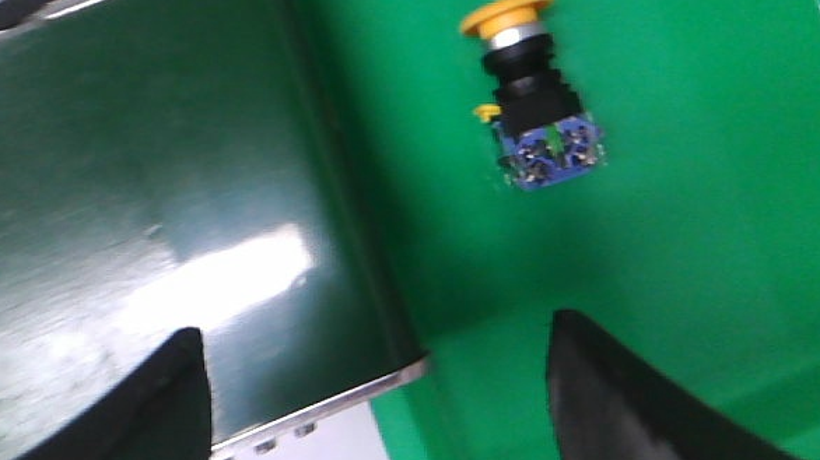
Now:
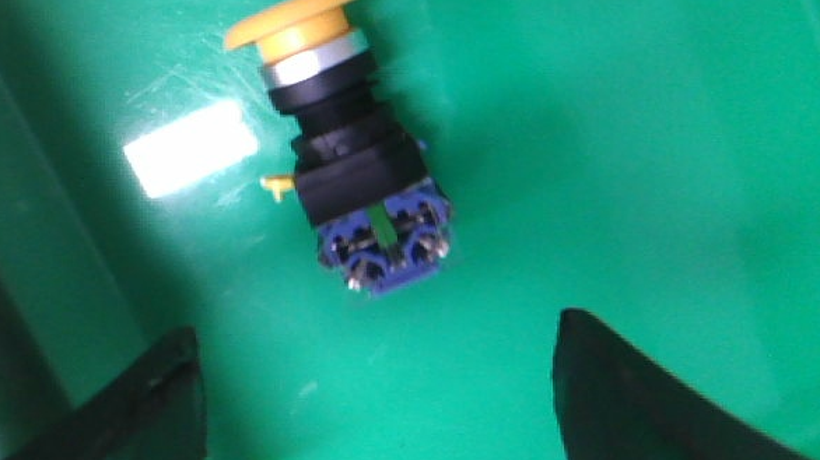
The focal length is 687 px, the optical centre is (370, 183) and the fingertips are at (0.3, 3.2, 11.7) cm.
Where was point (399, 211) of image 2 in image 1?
[565, 130]
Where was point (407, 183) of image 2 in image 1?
[572, 114]
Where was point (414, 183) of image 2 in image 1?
[576, 114]
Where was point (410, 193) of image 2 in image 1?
[573, 120]
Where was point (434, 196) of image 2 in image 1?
[589, 122]
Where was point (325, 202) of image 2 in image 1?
[518, 121]
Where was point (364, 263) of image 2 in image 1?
[540, 164]
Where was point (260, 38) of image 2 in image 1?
[483, 21]
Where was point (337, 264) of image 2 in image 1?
[522, 163]
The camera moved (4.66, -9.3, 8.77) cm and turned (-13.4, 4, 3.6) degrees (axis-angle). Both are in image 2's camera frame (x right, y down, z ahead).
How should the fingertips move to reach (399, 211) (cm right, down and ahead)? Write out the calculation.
Same point in image 1: (565, 130)
Lens distortion: small
With the camera's turn undone = (565, 130) rotated by (13.4, -4, -3.6) degrees = (513, -47)
Shift in y = -47 - 211 = -258 px
Pixels from centre = -47 - 183 = -230 px
Depth = (focal length * move down - pixels from centre * move ahead) / shift = (687 * (-9.3) - (-230) * 8.77) / (-258) = (-6389.1 - (-2017.1)) / (-258) = -4372 / (-258) = 16.9 cm
Right of the camera = (x - centre x) * depth / focal length = (399 - 370) * 16.9 / 687 = 0.7 cm
Down from the camera = (y - centre y) * depth / focal length = (211 - 183) * 16.9 / 687 = 0.7 cm
From the fingertips = (right, down, depth) - fingertips = (0.7, 0.7, 16.9) - (0.3, 3.2, 11.7) = (0.4, -2.5, 5.2) cm
Would the fingertips close on that exact spot? no
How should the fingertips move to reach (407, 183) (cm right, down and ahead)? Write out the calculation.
Same point in image 1: (572, 114)
Lens distortion: small
With the camera's turn undone = (572, 114) rotated by (13.4, -4, -3.6) degrees = (520, -64)
Shift in y = -64 - 183 = -247 px
Pixels from centre = -64 - 183 = -247 px
Depth = (focal length * move down - pixels from centre * move ahead) / shift = (687 * (-9.3) - (-247) * 8.77) / (-247) = (-6389.1 - (-2166.19)) / (-247) = -4222.91 / (-247) = 17.1 cm
Right of the camera = (x - centre x) * depth / focal length = (407 - 370) * 17.1 / 687 = 0.9 cm
Down from the camera = (y - centre y) * depth / focal length = (183 - 183) * 17.1 / 687 = 0.0 cm
From the fingertips = (right, down, depth) - fingertips = (0.9, 0.0, 17.1) - (0.3, 3.2, 11.7) = (0.6, -3.2, 5.4) cm
Would the fingertips close on that exact spot? no
